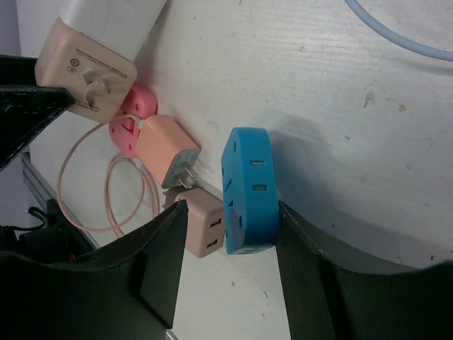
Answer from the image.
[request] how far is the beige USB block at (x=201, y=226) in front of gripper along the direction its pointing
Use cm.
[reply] Roughly 1.3cm ahead of the tips.
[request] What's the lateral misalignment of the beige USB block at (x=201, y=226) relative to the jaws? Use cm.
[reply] Should be 1.9cm left.
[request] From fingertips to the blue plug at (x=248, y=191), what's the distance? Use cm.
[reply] Roughly 2.5cm.
